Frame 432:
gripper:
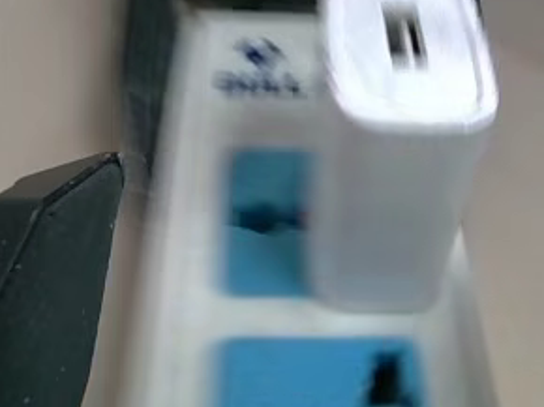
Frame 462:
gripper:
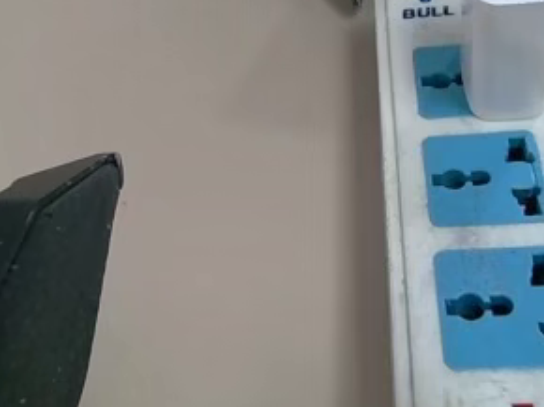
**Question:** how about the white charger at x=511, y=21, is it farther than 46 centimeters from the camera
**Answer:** No.

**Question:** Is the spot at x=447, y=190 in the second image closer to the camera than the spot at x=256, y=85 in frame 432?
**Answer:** No.

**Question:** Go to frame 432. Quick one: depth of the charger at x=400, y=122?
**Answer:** Approximately 10.4 centimeters.

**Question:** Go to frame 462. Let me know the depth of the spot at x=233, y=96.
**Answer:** Approximately 27.5 centimeters.

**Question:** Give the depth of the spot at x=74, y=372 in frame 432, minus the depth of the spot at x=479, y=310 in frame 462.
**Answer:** -10.0 centimeters.

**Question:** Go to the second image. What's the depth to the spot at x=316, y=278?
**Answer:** Approximately 22.0 centimeters.

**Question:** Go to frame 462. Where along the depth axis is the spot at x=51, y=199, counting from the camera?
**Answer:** Approximately 8.1 centimeters.

